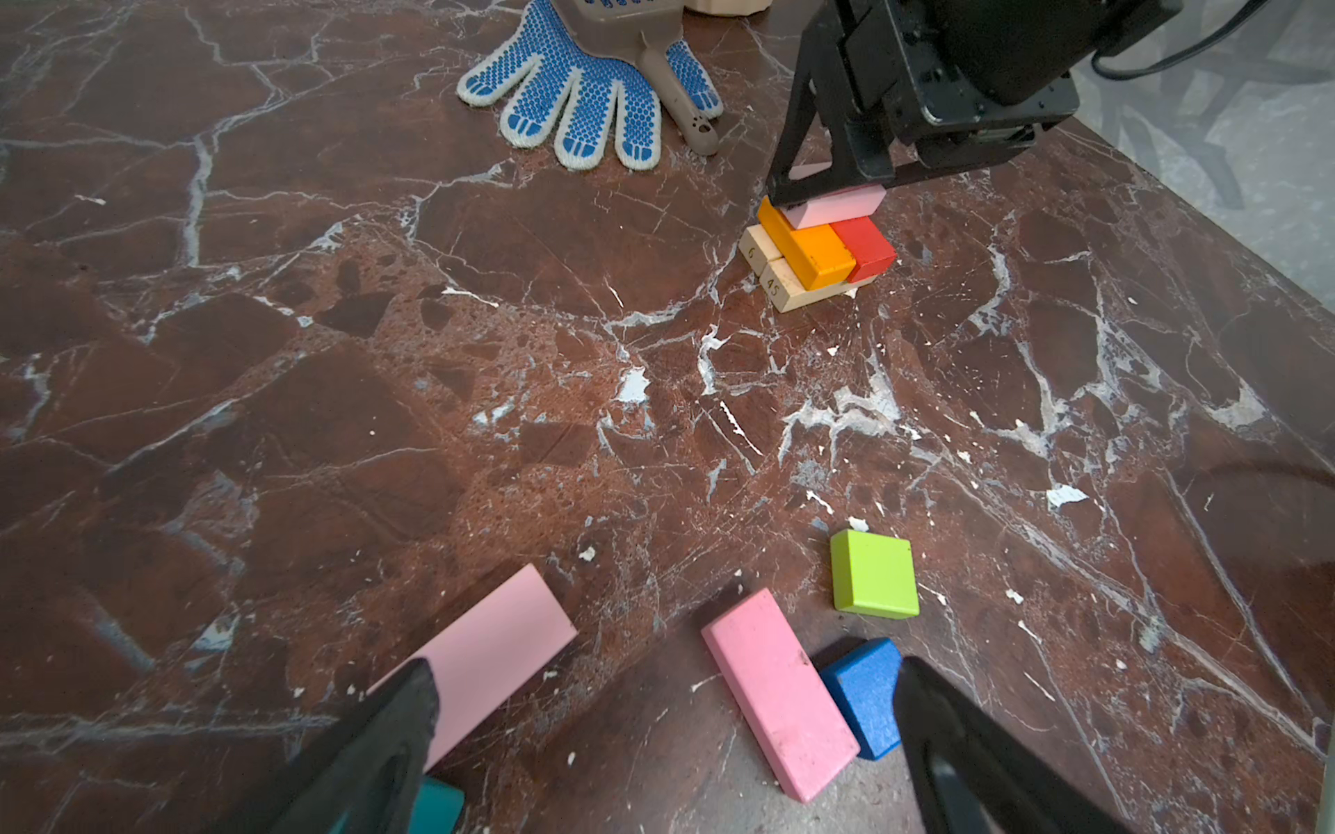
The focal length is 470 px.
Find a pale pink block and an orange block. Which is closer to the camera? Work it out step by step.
Pale pink block: at (790, 710), depth ~ 16.9 cm
Orange block: at (818, 256), depth ~ 25.5 cm
Comparison: 16.9 < 25.5
Closer to the camera: pale pink block
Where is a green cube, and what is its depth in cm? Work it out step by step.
Location: (873, 560)
Edges: (833, 576), (913, 571)
Size in the image = sqrt((913 - 833)**2 + (576 - 571)**2) = 80 px
True size ~ 3.4 cm
Depth = focal length * true size / size in the image = 470 * 3.4 / 80 = 20.0 cm
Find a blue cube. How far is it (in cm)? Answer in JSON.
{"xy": [859, 679], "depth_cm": 17.9}
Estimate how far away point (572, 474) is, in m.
0.20
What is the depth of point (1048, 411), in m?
0.28
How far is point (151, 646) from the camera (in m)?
0.15
